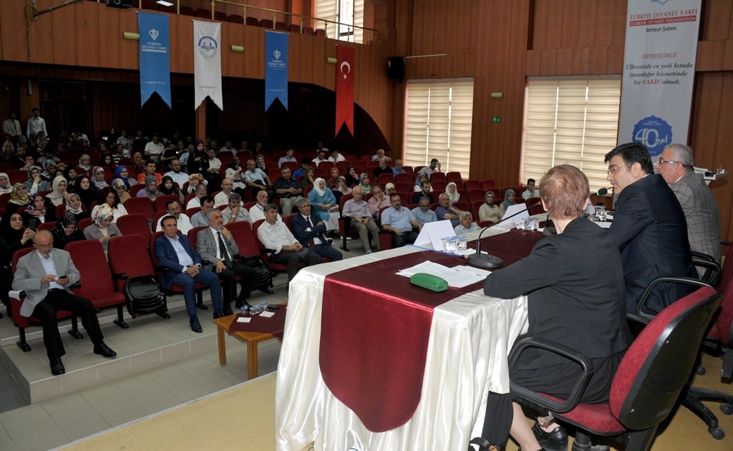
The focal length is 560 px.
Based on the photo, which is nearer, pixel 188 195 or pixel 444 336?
pixel 444 336

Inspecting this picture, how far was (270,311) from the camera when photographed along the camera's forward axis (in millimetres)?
4934

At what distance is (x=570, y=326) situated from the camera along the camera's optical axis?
6.70ft

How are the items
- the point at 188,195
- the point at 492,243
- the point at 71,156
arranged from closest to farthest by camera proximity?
the point at 492,243 → the point at 188,195 → the point at 71,156

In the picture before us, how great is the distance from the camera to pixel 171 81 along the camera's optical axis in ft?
51.5

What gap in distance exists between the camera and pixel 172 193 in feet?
26.3

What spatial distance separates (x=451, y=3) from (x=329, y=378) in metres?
12.4

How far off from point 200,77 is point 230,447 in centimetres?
895

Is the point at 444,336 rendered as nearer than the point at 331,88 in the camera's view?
Yes

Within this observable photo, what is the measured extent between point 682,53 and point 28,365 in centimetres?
1024

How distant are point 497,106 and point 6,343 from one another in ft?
33.9

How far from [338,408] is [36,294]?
3351 millimetres

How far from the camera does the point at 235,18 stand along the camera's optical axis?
45.1ft

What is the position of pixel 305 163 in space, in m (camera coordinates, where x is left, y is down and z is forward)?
(1.19, -1.20, 10.78)

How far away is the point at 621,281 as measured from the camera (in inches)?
81.5

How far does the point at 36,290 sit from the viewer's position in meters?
4.50

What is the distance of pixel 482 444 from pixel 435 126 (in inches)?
481

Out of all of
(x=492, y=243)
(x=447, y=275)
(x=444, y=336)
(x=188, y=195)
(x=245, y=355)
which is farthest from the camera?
(x=188, y=195)

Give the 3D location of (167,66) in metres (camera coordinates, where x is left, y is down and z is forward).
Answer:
(3.58, -2.85, 10.00)

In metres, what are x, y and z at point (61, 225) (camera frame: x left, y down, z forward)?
(3.07, 0.00, 5.61)

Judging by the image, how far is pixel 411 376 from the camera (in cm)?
210

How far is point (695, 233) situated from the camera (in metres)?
3.46

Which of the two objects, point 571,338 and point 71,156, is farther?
point 71,156
